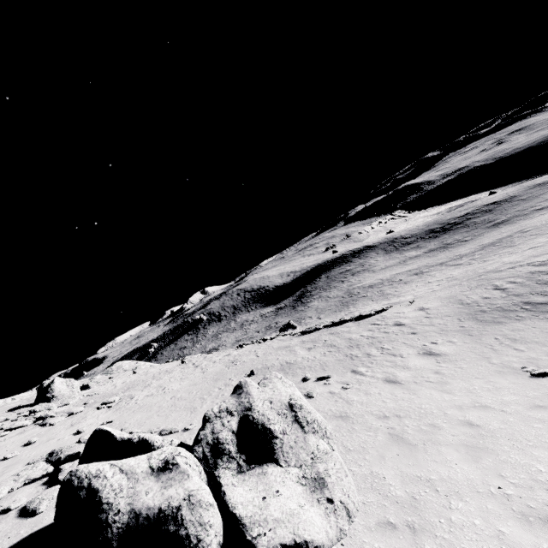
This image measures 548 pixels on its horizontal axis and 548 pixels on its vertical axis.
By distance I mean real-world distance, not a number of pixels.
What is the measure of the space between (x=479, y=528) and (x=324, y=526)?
2.72 m

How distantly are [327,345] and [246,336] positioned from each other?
55.3m

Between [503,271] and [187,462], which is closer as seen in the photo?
[187,462]

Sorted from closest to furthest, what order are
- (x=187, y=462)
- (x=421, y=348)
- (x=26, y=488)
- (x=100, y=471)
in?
(x=100, y=471) → (x=187, y=462) → (x=26, y=488) → (x=421, y=348)

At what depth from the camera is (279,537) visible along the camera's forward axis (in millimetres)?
4926

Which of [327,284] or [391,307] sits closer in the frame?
[391,307]

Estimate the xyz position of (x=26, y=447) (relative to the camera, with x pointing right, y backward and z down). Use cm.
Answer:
(-1222, -1351, 855)

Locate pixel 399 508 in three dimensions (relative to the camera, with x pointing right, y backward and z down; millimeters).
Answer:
(2554, -5578, 4768)

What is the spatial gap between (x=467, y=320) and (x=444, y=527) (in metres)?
13.8

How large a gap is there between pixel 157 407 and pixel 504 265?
29.4 m

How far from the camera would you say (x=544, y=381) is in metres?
9.08

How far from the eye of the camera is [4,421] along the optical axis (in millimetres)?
20391

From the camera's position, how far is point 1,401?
32.7 meters

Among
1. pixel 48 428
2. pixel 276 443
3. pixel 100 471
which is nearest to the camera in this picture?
pixel 100 471

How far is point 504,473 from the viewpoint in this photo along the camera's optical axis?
232 inches

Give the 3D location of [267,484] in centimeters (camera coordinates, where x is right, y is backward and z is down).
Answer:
(-14, -598, 459)

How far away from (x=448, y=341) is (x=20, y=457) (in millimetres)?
21110

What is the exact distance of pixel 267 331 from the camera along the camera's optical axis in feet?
206

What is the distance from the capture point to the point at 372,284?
49781 millimetres

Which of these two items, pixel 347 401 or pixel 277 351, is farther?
pixel 277 351

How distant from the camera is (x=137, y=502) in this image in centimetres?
512

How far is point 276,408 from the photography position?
24.6 feet

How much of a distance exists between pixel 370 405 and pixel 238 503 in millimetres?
6423
